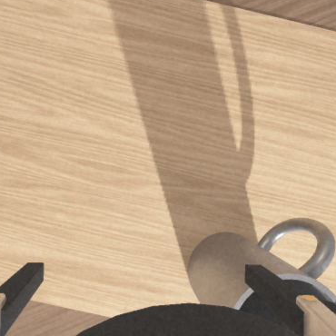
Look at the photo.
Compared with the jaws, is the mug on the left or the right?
Right.

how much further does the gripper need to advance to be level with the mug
5.7 centimetres.

